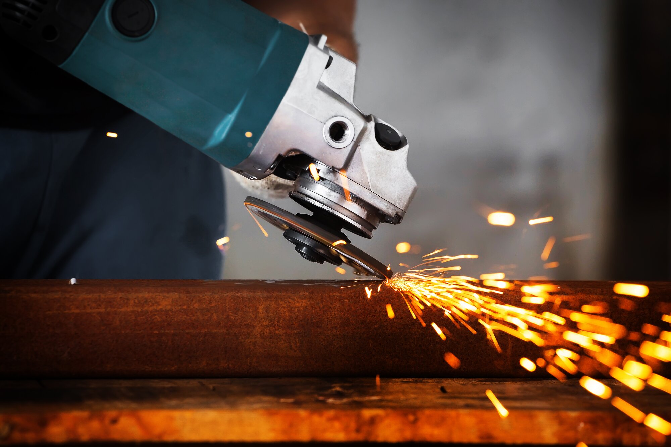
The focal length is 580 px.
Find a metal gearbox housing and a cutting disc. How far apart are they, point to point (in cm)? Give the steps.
Metal gearbox housing: at (334, 148), depth ~ 35.9 cm
Cutting disc: at (320, 237), depth ~ 35.8 cm
Offset in the image plane ~ 5.6 cm
Depth offset = 35.9 - 35.8 = 0.1 cm
Total distance = sqrt(offset in the image plane**2 + depth offset**2) = sqrt(5.6**2 + 0.1**2) = 5.6 cm
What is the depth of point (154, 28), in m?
0.349
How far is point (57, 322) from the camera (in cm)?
40.0
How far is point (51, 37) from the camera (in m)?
0.346
